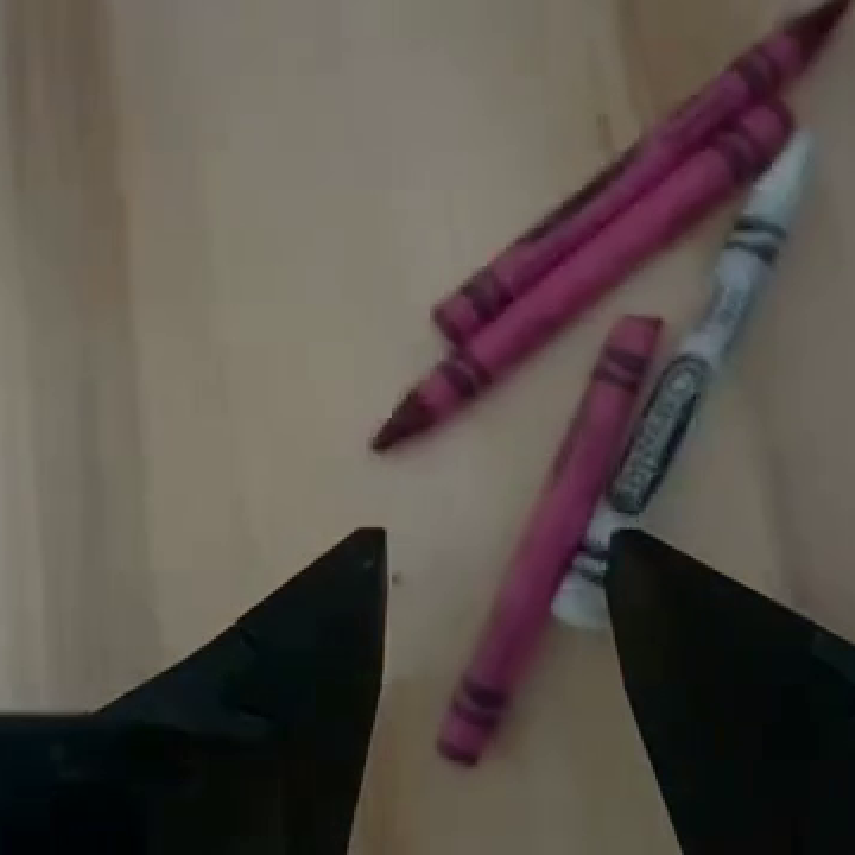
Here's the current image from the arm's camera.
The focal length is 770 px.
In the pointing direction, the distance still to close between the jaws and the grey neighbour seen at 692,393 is 1.0 in.
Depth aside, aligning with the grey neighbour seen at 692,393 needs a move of 1.3 in right and 0.7 in up.
